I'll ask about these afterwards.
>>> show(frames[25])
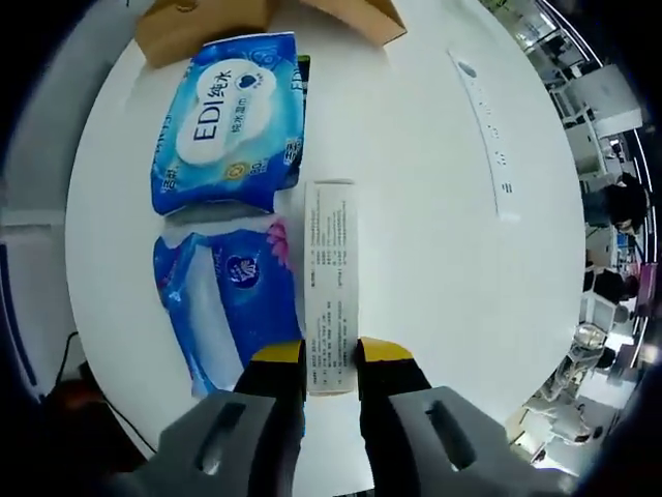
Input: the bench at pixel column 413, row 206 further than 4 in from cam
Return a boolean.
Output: true
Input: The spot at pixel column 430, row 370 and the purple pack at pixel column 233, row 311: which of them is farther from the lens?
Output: the spot at pixel column 430, row 370
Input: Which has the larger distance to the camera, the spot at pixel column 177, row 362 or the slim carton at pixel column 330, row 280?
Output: the spot at pixel column 177, row 362
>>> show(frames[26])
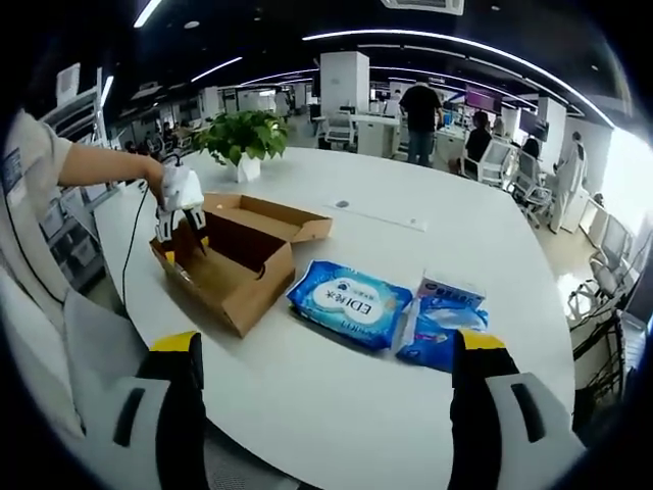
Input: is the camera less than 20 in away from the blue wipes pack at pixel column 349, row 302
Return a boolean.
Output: true
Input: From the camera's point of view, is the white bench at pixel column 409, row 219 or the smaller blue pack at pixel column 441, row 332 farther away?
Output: the white bench
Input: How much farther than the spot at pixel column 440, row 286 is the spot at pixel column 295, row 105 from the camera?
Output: 195.2 in
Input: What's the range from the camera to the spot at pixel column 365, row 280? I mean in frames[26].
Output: 13.8 in
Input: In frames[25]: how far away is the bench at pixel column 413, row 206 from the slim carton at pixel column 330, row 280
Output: 4.8 in
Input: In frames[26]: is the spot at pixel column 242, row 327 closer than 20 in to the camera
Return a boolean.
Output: true
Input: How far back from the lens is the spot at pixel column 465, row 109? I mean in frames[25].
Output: 8.1 in
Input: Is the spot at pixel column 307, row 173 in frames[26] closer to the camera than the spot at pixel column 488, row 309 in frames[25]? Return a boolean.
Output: false
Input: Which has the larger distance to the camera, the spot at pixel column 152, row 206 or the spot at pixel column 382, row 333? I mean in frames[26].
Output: the spot at pixel column 152, row 206
